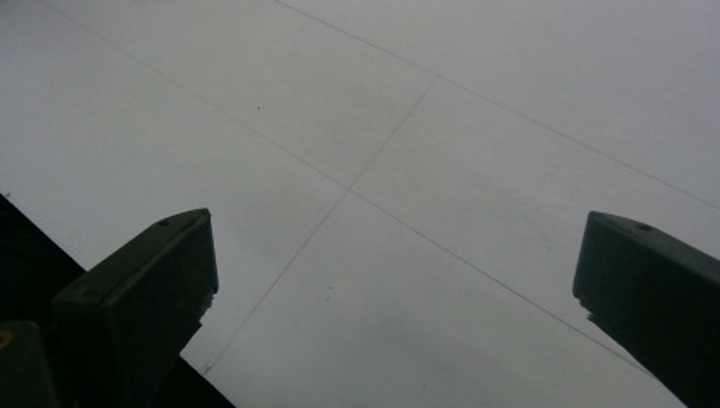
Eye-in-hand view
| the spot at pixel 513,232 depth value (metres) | 0.179 |
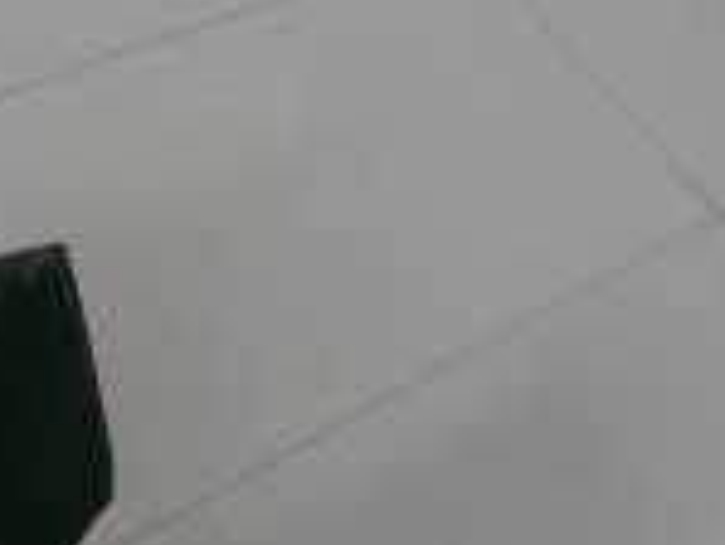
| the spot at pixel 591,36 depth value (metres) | 0.244 |
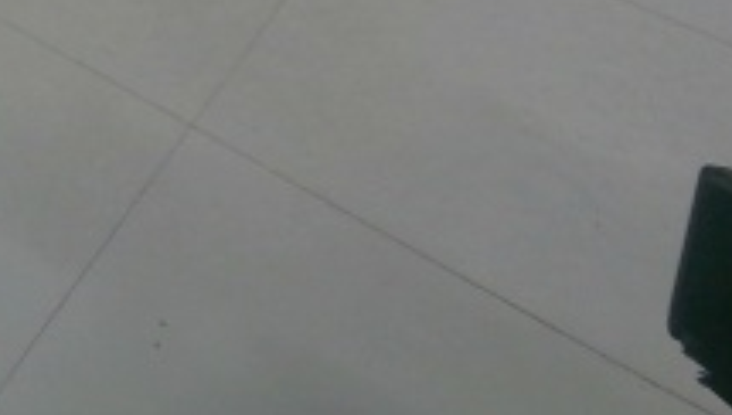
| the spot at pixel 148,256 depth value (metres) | 0.176 |
